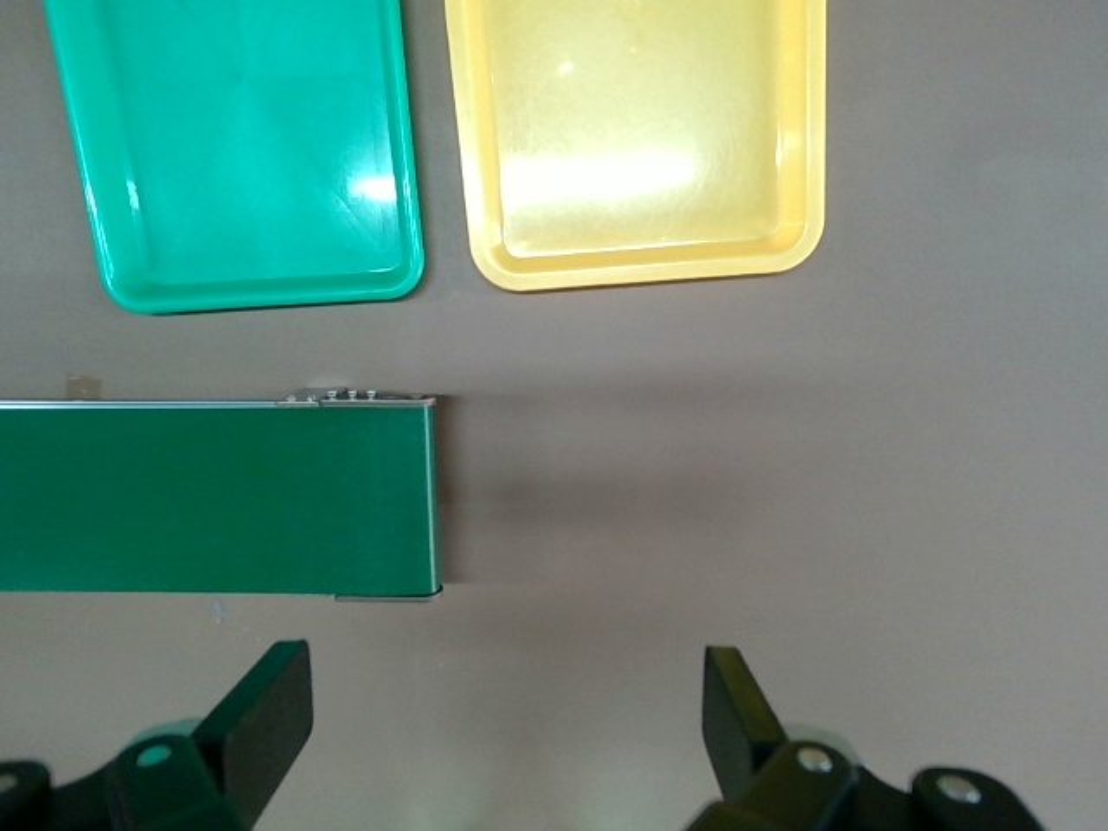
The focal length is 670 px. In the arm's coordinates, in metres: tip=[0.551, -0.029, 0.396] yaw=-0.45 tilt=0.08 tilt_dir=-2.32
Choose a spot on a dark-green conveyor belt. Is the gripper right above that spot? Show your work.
Dark-green conveyor belt: at (208, 494)
Where the gripper would land: (550, 400)
Gap right in the image ≈ -0.259 m
Gap up in the image ≈ -0.057 m
Image right, in the arm's axes = (cos(yaw), sin(yaw)) = (cos(-0.45), sin(-0.45)) = (0.900, -0.435)
Image up, in the arm's axes = (-sin(yaw), cos(yaw)) = (0.435, 0.900)
Move = gap right × image right + gap up × image up = -0.259 × (0.900, -0.435) + (-0.057) × (0.435, 0.900) = (-0.258, 0.061) m
New position = tip + move = (0.551, -0.029) + (-0.258, 0.061) = (0.293, 0.032) m
Distance to move = √((-0.258)² + 0.061²) = 0.265 m
Lined up (within 0.02 m)? 0.265 ≥ 0.02, so no
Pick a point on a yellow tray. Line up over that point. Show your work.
Yellow tray: at (641, 269)
Where the gripper would land: (550, 400)
Gap right in the image ≈ 0.071 m
Gap up in the image ≈ 0.104 m
Image right, in the arm's axes = (cos(yaw), sin(yaw)) = (cos(-0.45), sin(-0.45)) = (0.900, -0.435)
Image up, in the arm's axes = (-sin(yaw), cos(yaw)) = (0.435, 0.900)
Move = gap right × image right + gap up × image up = 0.071 × (0.900, -0.435) + 0.104 × (0.435, 0.900) = (0.109, 0.063) m
New position = tip + move = (0.551, -0.029) + (0.109, 0.063) = (0.660, 0.034) m
Distance to move = √(0.109² + 0.063²) = 0.126 m
Lined up before the move (within 0.02 m)? 0.126 ≥ 0.02, so no
